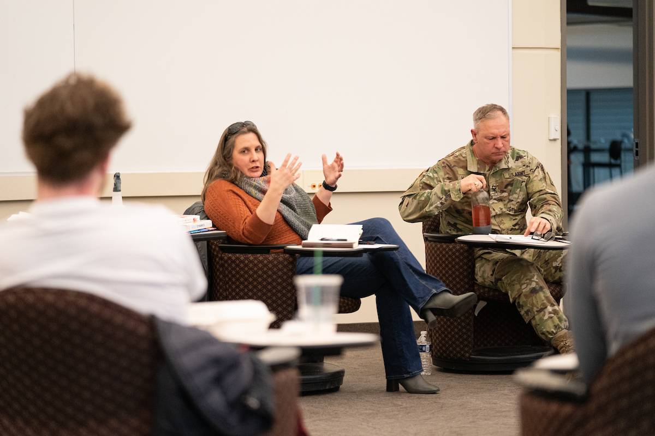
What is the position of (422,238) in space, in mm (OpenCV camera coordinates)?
(613, 133, 10617)

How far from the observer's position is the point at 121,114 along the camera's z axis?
298cm

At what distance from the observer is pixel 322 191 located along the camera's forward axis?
8.34 meters

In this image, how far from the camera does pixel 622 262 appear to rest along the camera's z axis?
271 centimetres

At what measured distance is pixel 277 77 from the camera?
1009 centimetres

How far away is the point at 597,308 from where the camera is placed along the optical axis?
2906 millimetres

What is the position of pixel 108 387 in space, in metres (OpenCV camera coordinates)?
(-0.37, 0.28, 2.75)

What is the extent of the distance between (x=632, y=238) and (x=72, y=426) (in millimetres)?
995

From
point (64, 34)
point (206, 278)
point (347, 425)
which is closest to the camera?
point (347, 425)

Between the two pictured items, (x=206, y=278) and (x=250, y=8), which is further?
(x=250, y=8)

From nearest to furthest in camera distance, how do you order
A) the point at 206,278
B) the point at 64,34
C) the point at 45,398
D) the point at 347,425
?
the point at 45,398
the point at 347,425
the point at 206,278
the point at 64,34

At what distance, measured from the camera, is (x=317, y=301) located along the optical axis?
10.9ft

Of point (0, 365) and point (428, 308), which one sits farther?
point (428, 308)

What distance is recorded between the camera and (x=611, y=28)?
24984 millimetres

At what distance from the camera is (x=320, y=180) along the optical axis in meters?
10.1

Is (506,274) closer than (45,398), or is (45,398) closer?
(45,398)

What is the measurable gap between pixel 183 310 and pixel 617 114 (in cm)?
2430

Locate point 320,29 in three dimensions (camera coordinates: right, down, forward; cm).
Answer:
(-5, -118, 1023)

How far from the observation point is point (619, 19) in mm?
23375

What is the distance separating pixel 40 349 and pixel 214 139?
7142 mm

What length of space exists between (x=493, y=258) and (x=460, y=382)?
0.64 meters

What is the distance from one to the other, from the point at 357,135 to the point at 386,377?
3126 mm

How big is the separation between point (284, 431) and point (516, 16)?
26.3 feet
